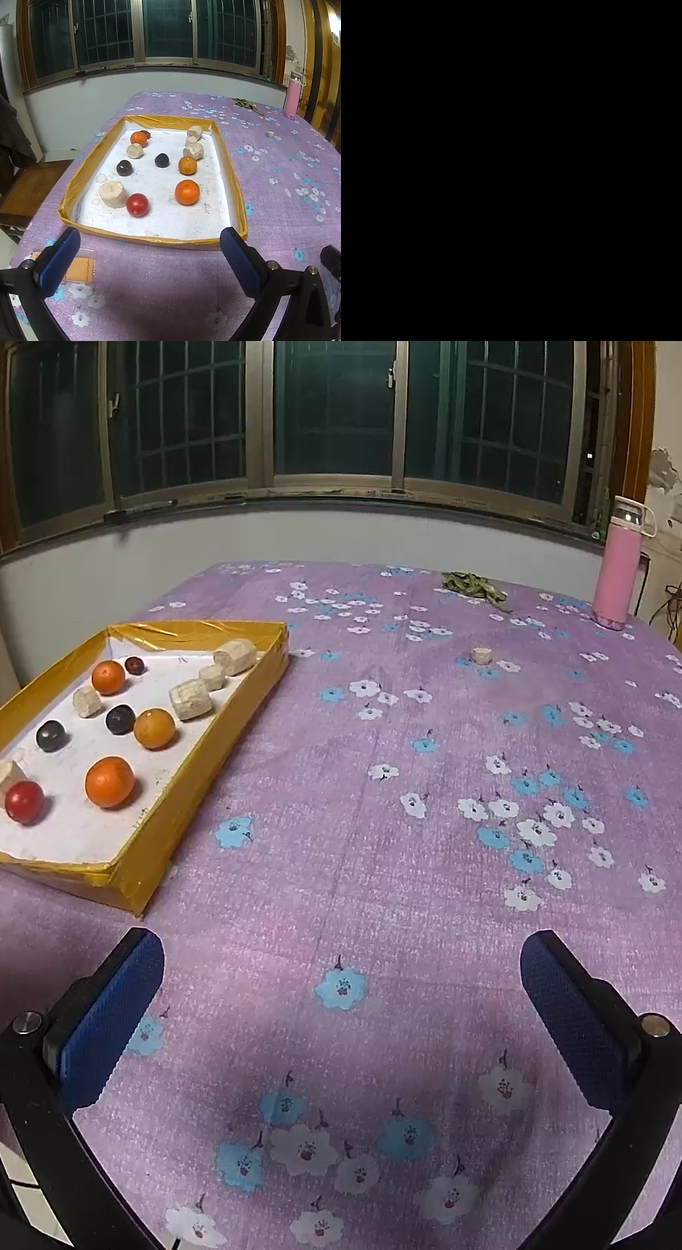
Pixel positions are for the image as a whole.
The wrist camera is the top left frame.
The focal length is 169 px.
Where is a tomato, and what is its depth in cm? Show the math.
Location: (137, 204)
Endpoints: (134, 193), (141, 217)
Apparent size = sqrt((141 - 134)^2 + (217 - 193)^2) = 25 px
True size: about 3.1 cm
Depth = focal length * true size / apparent size = 169 * 3.1 / 25 = 21.0 cm
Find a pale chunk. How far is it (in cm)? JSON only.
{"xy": [112, 194], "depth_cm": 21.6}
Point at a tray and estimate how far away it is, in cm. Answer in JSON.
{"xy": [151, 238], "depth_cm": 15.4}
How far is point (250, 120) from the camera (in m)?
0.48
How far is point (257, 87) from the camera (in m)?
1.08
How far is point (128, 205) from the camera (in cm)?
20.8
